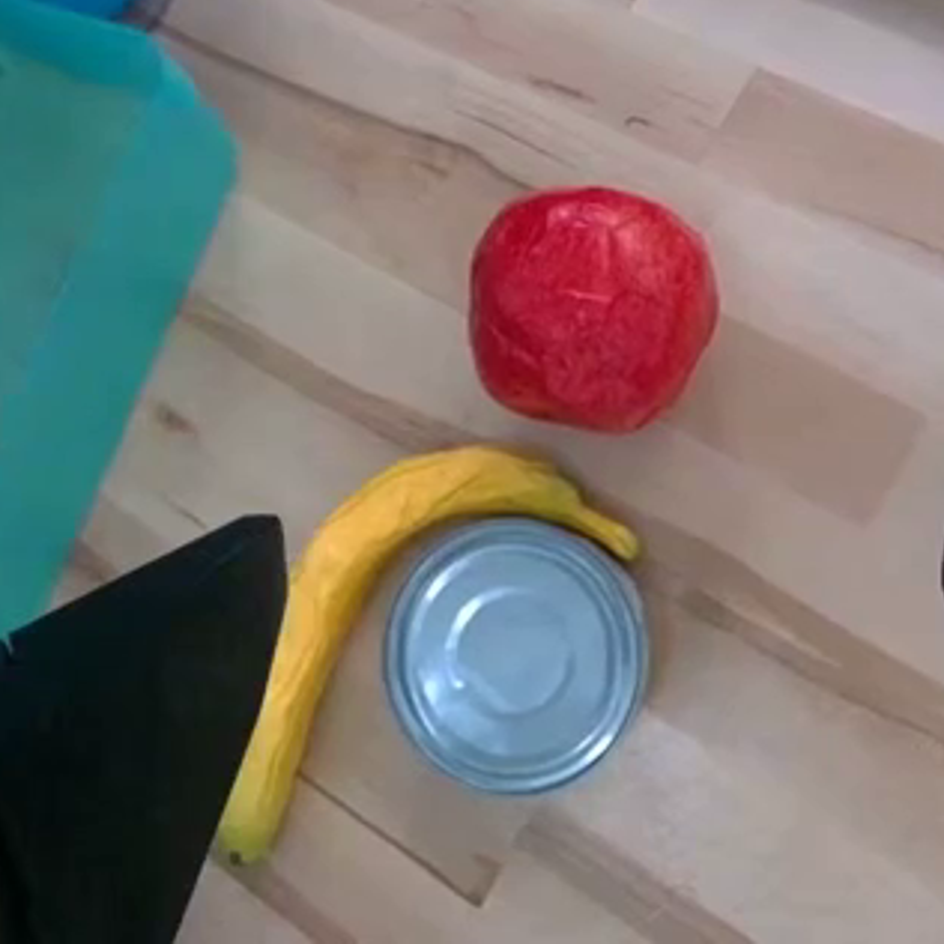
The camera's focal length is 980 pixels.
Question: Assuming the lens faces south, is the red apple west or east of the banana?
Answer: west

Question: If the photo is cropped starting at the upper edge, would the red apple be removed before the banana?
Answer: yes

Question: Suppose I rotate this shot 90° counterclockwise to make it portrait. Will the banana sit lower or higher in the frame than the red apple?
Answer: lower

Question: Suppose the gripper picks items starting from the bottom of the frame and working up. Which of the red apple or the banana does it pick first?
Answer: the banana

